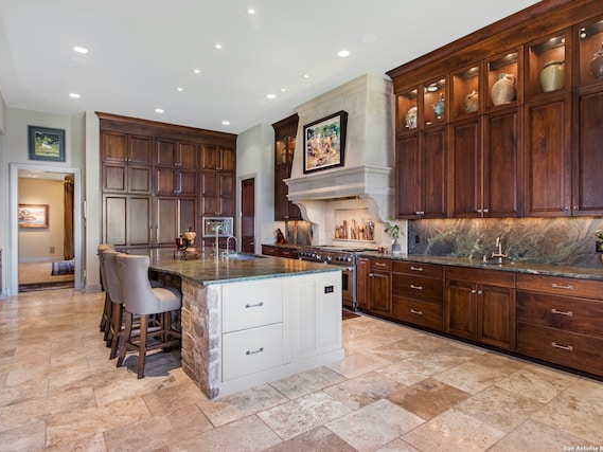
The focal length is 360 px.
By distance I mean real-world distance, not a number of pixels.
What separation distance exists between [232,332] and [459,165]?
3.01 metres

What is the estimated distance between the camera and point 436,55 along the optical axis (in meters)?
4.11

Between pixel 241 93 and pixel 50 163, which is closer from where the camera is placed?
pixel 241 93

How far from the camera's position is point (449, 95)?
13.4ft

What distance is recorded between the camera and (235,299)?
270 cm

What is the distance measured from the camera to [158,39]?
12.8 ft

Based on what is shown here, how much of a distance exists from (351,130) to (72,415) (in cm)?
430

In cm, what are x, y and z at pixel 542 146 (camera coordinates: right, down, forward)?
(225, -74, 328)

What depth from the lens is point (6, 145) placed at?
636 centimetres

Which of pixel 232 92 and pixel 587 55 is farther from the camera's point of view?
pixel 232 92

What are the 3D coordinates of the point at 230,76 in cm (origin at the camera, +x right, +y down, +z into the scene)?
(-96, -204, 493)

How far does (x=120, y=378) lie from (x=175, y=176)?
5.14 m

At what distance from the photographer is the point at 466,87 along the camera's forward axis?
406 cm

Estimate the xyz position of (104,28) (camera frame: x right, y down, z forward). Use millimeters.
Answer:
(-1981, -1996, 3693)

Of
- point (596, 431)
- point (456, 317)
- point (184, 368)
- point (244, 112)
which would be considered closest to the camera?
point (596, 431)

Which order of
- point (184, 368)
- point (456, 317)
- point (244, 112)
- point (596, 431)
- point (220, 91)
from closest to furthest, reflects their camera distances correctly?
point (596, 431) → point (184, 368) → point (456, 317) → point (220, 91) → point (244, 112)

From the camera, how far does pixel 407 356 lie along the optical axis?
11.0 feet

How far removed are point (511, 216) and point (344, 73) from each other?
9.03 feet

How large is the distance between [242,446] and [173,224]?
19.7 ft

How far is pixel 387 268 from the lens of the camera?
4.47 m

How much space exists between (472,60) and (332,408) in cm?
375

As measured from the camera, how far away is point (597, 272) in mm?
2850
